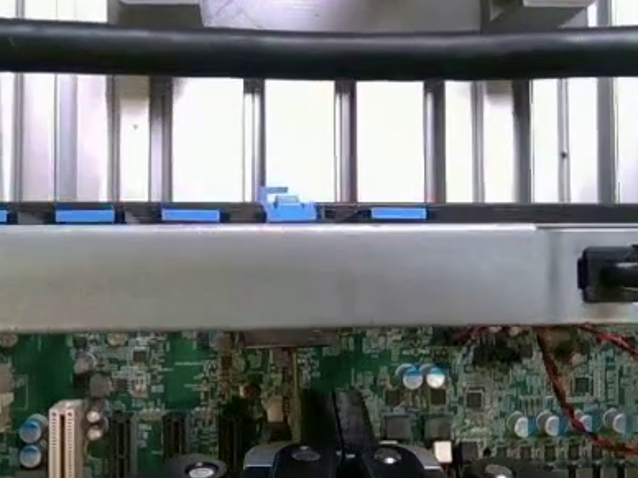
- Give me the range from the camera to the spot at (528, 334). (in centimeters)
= 26.7
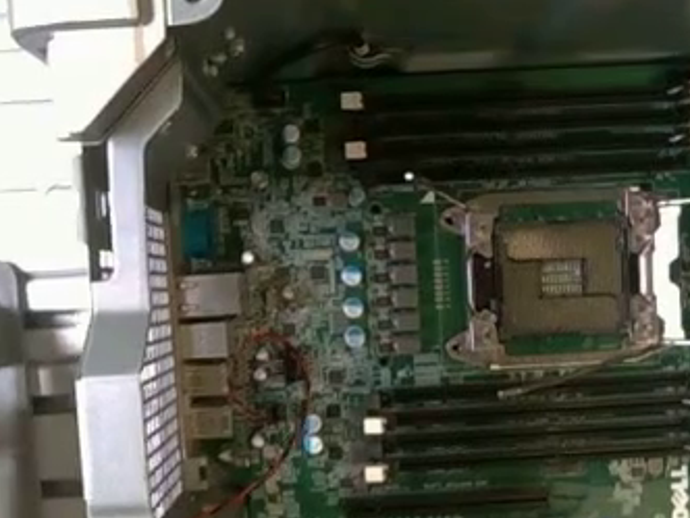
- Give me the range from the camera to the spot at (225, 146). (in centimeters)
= 35.9
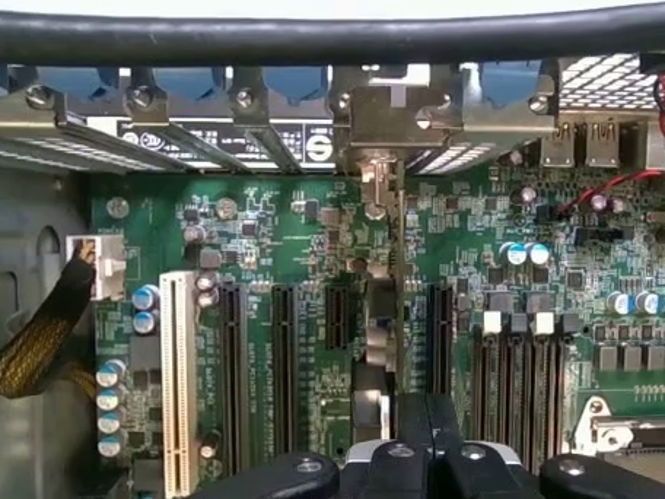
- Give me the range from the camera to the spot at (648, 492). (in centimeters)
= 9.3
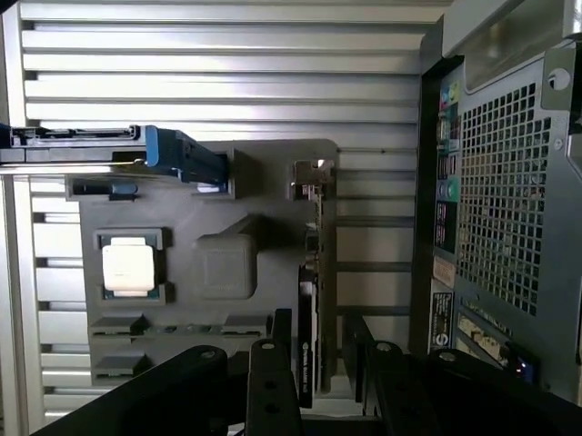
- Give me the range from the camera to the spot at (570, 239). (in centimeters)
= 14.5
